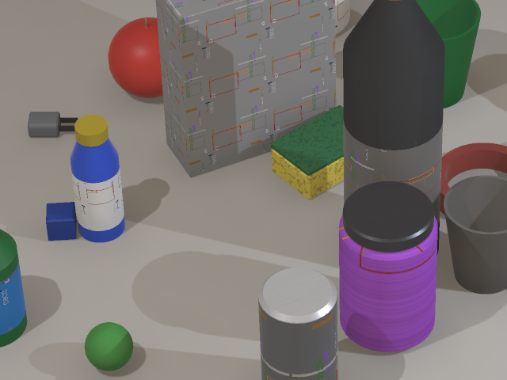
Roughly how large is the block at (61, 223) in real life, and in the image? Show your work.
Physical size ≈ 3.4 cm
Endpoints: (60, 203), (62, 239)
Size in pixels = √((62 − 60)² + (239 − 203)²) = 36 px
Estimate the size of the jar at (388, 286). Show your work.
Physical size ≈ 15.2 cm
Endpoints: (388, 181), (388, 351)
Size in pixels = 351 − 181 = 170 px
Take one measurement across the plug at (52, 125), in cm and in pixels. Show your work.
Physical size ≈ 2.5 cm
Endpoints: (52, 112), (52, 136)
Size in pixels = 136 − 112 = 24 px
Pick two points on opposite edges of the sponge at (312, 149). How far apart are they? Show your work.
Physical size ≈ 6.6 cm
Endpoints: (300, 127), (333, 185)
Size in pixels = √((333 − 300)² + (185 − 127)²) = 67 px
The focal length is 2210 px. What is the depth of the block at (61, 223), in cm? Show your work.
Depth = focal length × physical size / size in pixels = 2210 × 3.4 / 36 = 208.7 cm
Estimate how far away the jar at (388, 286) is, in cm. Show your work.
Depth = focal length × physical size / size in pixels = 2210 × 15.2 / 170 = 197.6 cm
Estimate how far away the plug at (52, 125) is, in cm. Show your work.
Depth = focal length × physical size / size in pixels = 2210 × 2.5 / 24 = 230.2 cm
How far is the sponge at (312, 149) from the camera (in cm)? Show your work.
Depth = focal length × physical size / size in pixels = 2210 × 6.6 / 67 = 217.7 cm
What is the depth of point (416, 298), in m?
1.914
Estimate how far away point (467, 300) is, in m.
2.002
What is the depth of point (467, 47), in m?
2.157
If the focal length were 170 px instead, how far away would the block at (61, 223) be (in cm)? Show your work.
Depth = focal length × physical size / size in pixels = 170 × 3.4 / 36 = 16.1 cm
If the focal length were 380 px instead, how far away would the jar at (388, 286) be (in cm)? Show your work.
Depth = focal length × physical size / size in pixels = 380 × 15.2 / 170 = 34.0 cm
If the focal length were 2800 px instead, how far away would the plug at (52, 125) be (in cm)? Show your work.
Depth = focal length × physical size / size in pixels = 2800 × 2.5 / 24 = 291.7 cm
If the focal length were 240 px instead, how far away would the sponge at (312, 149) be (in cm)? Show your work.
Depth = focal length × physical size / size in pixels = 240 × 6.6 / 67 = 23.6 cm
